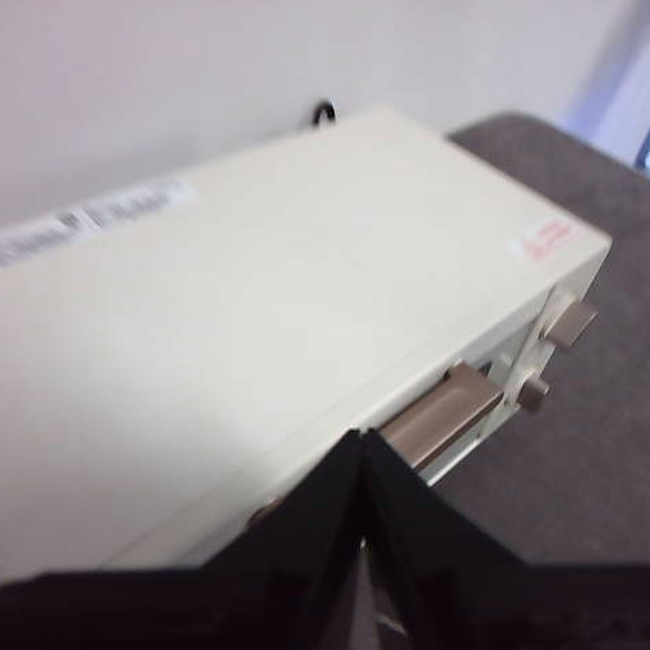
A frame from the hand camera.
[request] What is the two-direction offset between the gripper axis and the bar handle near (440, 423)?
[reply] Right by 36 mm, down by 72 mm
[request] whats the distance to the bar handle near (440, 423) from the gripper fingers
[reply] Roughly 168 mm
